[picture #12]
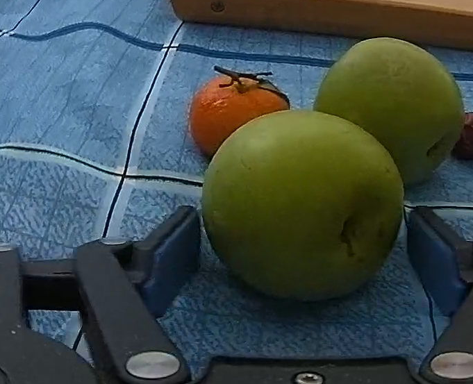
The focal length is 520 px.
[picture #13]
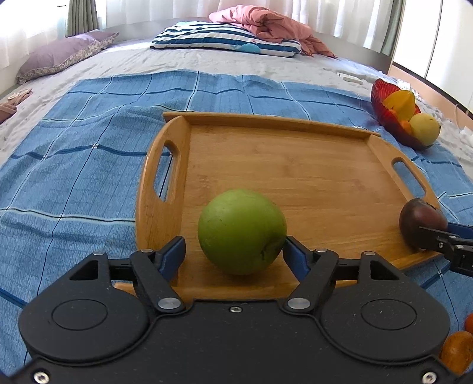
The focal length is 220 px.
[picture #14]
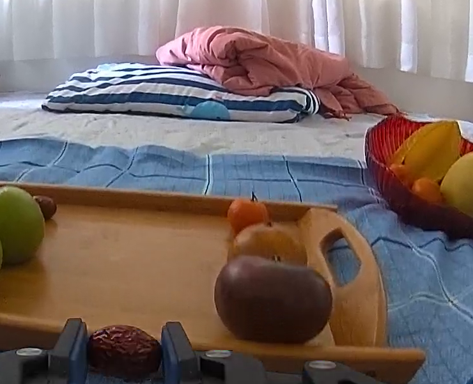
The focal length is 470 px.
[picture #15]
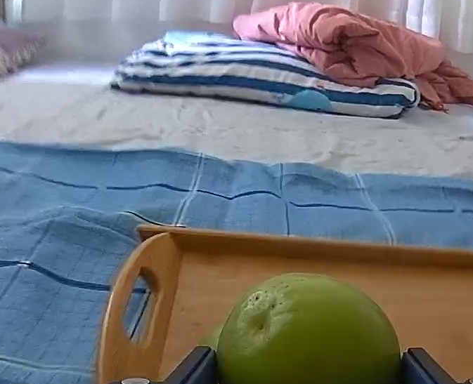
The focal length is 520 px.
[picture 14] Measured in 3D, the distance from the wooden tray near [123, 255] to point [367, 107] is 1291 mm.
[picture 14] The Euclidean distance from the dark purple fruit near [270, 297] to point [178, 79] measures 1021 mm.
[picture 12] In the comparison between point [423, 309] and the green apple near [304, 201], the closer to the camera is the green apple near [304, 201].
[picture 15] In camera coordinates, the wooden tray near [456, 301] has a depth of 399 mm.
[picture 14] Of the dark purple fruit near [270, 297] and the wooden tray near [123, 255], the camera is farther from the wooden tray.
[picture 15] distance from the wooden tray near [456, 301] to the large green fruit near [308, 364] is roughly 327 mm
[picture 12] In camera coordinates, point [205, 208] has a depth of 143 mm.
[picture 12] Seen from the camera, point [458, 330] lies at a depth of 70 mm.
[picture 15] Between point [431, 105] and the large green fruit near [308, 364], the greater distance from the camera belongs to point [431, 105].
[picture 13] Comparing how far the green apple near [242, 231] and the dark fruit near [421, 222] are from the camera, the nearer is the green apple.
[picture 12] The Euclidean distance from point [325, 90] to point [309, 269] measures 76 mm.
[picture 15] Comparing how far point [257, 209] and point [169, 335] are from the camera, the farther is point [257, 209].
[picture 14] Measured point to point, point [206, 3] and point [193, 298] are 1495 mm apart.
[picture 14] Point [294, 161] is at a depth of 657 mm.
